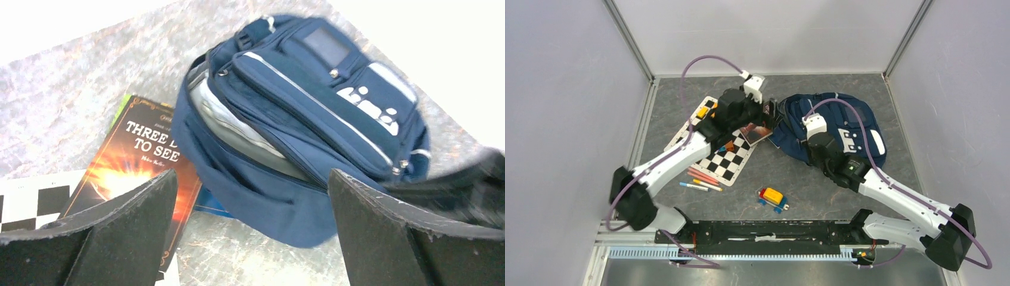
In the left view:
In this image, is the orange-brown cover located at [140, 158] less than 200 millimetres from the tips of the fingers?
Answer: no
